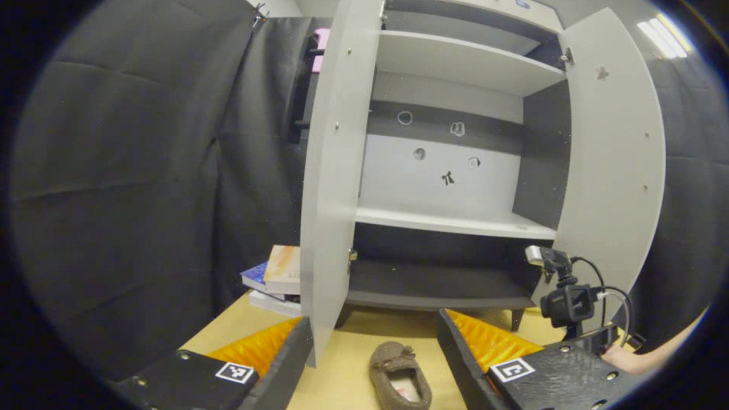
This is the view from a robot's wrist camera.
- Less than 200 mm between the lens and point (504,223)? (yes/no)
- No
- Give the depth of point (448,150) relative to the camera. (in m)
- Roughly 0.724 m.
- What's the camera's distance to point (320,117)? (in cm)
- About 19.8 cm.
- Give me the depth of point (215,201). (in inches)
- Estimated at 41.1 in.
